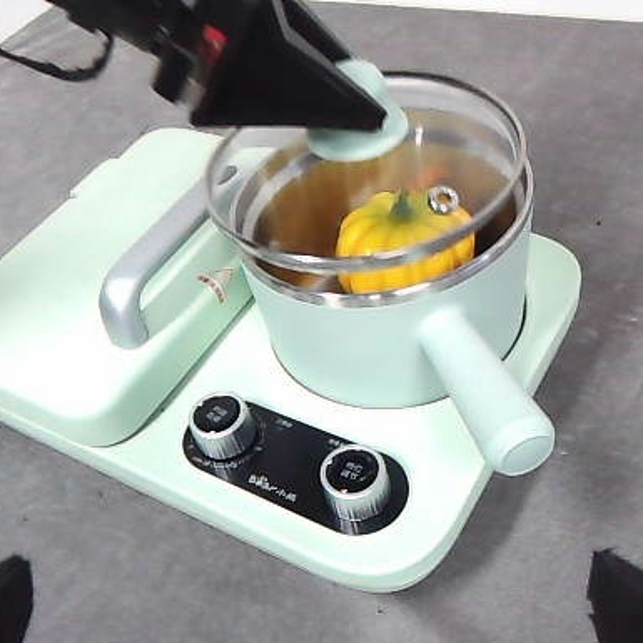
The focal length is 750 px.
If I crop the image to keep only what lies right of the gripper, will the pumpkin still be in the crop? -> Yes.
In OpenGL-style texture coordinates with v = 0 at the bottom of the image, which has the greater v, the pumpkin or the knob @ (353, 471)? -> The pumpkin.
